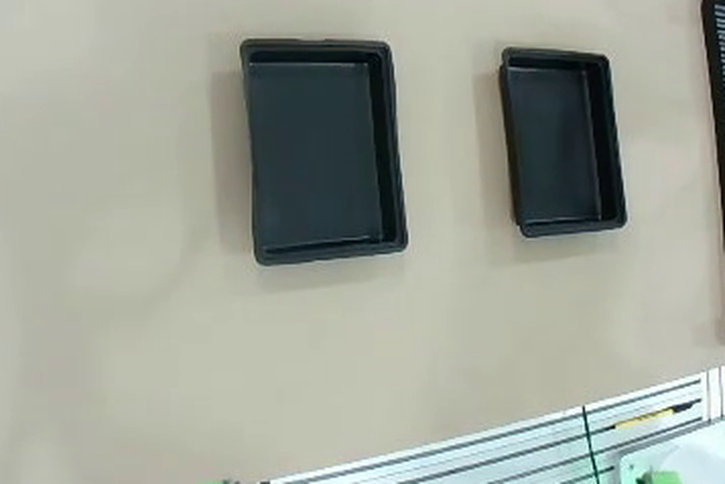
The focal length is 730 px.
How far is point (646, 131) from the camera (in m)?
0.823
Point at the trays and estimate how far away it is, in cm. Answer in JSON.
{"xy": [321, 149], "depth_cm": 64.4}
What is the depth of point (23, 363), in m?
0.527
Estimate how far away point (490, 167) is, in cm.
72.5
